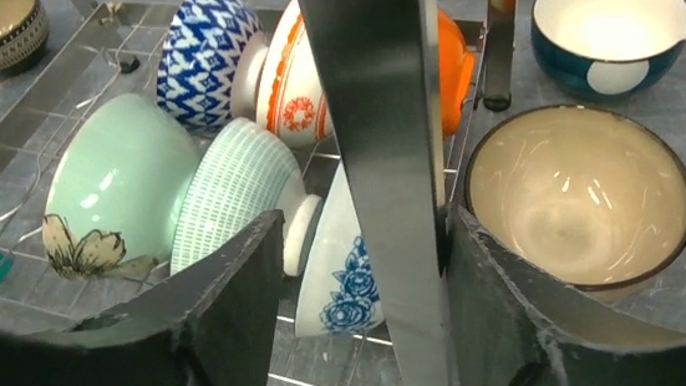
To get to the blue-patterned bowl seen at [609, 15], what vertical direction in the photo does the tan bowl seen at [580, 194] need to move in?
Up.
is the blue-patterned bowl seen at [609, 15] on the right or left of the robot hand in this shot?
Right.
Looking at this image, if the gripper moves 20 cm forward, will the fingertips stop short of the blue-patterned bowl seen at [609, 15]? Write 1 for yes and 0 for no.
1
To narrow the gripper's gap from the tan bowl seen at [580, 194], is a move to the left or to the right needed?
Right.
